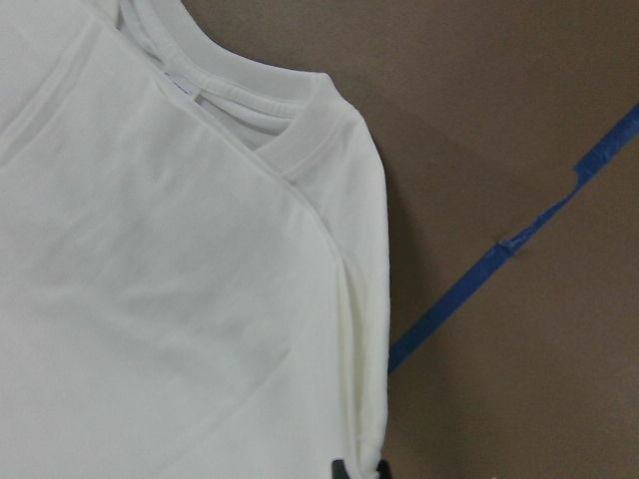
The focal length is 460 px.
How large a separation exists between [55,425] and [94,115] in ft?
0.671

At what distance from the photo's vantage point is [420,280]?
25.1 centimetres

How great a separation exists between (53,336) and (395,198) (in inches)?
9.39

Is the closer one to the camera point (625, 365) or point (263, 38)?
point (625, 365)

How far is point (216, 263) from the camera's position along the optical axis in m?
0.275

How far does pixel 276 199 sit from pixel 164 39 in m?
0.126

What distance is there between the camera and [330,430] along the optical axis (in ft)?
0.591

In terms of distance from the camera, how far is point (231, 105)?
275 mm

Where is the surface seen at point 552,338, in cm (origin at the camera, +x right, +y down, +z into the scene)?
(11.9, 5.2, 23.6)

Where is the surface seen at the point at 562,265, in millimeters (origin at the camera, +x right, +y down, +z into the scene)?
(123, 14, 235)

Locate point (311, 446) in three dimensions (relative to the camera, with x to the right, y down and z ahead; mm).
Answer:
(-4, 91, 201)

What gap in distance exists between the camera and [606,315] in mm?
230

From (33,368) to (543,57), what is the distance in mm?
362

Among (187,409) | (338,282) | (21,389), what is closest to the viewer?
(338,282)

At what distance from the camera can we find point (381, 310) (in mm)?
200

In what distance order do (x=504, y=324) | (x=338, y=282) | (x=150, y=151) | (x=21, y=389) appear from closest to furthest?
(x=338, y=282)
(x=504, y=324)
(x=150, y=151)
(x=21, y=389)

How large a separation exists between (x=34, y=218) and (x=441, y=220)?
266 mm

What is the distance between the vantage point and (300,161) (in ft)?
0.867

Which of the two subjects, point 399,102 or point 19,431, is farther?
point 19,431

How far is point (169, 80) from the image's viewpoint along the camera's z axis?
286mm

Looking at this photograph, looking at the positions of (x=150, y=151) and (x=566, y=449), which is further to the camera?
(x=150, y=151)

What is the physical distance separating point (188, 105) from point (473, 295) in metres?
0.200

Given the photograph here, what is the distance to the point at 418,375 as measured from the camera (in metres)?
0.253
